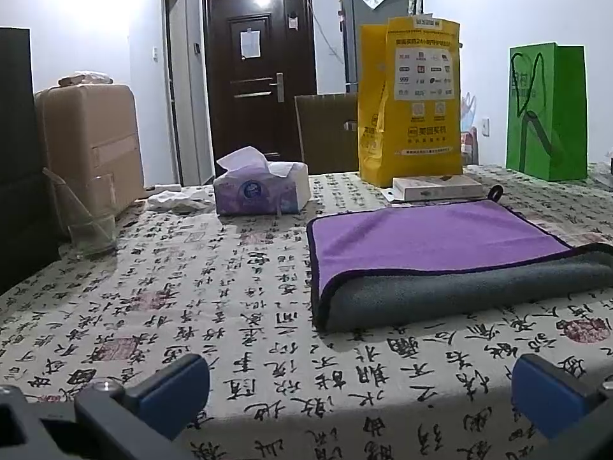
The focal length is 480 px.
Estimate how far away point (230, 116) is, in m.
4.847
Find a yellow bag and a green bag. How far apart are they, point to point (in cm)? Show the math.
Yellow bag: at (408, 90), depth ≈ 80.1 cm
Green bag: at (547, 122), depth ≈ 85.0 cm
Offset across the image ≈ 27.6 cm
Depth offset = 85.0 - 80.1 = 4.9 cm
Total distance = √(offset across the image² + depth offset²) = √(27.6² + 4.9²) = 28.0 cm
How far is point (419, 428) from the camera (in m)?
0.280
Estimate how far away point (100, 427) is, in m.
0.073
